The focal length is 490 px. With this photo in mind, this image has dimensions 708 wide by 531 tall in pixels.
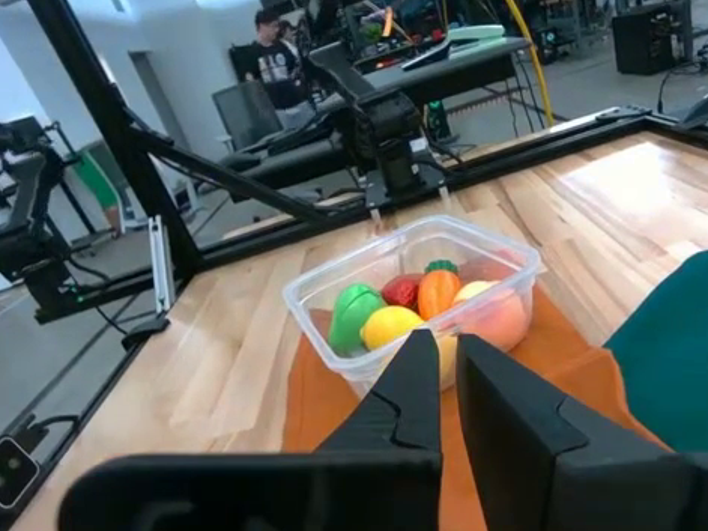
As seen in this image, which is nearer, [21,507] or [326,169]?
[21,507]

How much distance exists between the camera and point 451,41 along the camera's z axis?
1079mm

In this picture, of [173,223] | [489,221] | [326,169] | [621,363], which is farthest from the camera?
[326,169]

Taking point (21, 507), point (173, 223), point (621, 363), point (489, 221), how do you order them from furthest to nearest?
1. point (173, 223)
2. point (489, 221)
3. point (21, 507)
4. point (621, 363)

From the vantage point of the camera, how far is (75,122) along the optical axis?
4026 mm

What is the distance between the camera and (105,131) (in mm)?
707

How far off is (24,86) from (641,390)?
15.424 ft

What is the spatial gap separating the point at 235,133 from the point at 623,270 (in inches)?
124.06

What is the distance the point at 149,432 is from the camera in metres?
0.436

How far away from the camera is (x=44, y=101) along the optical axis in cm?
395.0

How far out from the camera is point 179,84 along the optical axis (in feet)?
14.400

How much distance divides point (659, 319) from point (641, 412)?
8.6 centimetres

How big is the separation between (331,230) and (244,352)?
0.989ft

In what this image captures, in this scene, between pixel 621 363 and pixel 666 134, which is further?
pixel 666 134

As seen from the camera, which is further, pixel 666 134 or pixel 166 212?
pixel 166 212

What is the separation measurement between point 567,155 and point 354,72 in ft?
1.167

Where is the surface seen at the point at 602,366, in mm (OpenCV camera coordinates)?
(150, 61, 283)

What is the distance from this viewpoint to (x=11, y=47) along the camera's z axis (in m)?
3.812

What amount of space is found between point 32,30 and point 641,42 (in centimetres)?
473.1

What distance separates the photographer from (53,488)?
0.407 meters

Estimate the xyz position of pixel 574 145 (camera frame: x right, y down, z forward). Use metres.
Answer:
(0.332, -0.181, 0.707)

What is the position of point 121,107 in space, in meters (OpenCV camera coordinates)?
(-0.323, -0.221, 0.703)

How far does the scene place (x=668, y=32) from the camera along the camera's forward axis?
3.692 meters
